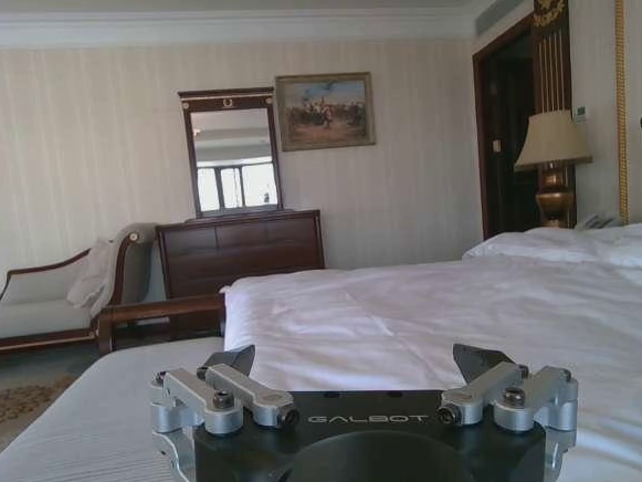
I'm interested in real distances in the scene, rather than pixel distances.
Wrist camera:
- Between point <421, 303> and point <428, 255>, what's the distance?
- roughly 2.94m
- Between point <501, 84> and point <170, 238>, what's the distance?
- roughly 2.98m
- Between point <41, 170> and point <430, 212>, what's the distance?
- roughly 3.16m
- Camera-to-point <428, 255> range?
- roughly 3.88m
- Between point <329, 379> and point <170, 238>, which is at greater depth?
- point <170, 238>
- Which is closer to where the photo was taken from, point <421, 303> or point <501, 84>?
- point <421, 303>
